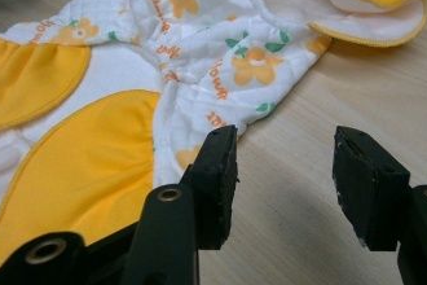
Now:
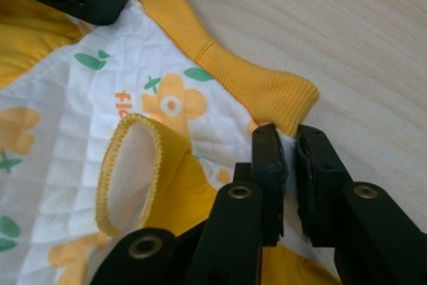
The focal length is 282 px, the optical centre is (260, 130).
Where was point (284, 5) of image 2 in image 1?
out of view
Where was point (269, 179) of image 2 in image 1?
on the gripper
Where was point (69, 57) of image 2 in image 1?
out of view
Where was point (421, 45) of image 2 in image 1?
out of view
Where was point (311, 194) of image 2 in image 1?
on the gripper
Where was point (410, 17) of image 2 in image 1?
out of view
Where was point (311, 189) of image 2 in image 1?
on the gripper
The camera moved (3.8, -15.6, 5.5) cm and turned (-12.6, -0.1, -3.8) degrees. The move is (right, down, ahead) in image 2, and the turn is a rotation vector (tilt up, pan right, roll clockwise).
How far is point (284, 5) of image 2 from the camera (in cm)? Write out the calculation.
Same point in image 1: out of view, so can't triangulate
Estimated depth ≈ 15.4 cm
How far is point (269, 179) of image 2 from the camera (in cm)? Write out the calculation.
Same point in image 1: it moves with the camera, so can't triangulate
Estimated depth ≈ 7.3 cm
